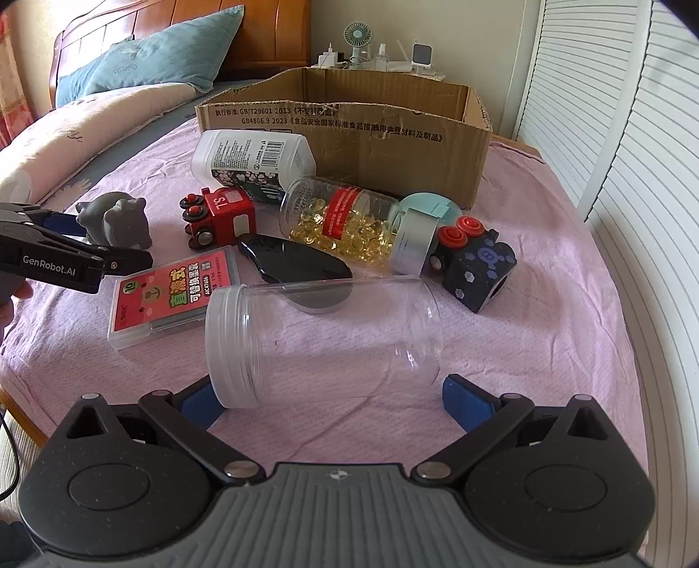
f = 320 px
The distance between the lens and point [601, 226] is 44.1 centimeters.
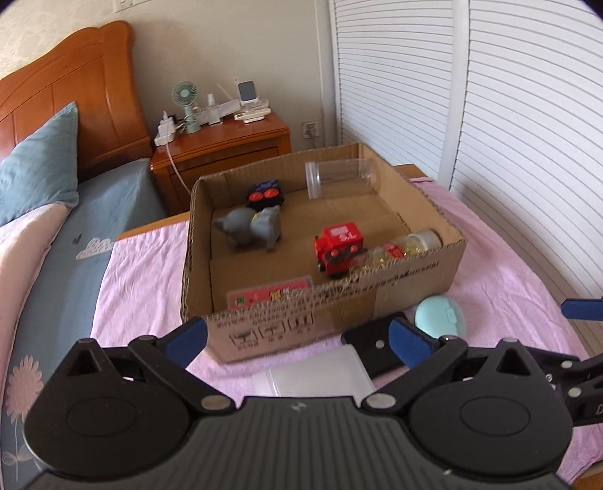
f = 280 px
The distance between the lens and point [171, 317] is 28.6 centimeters.
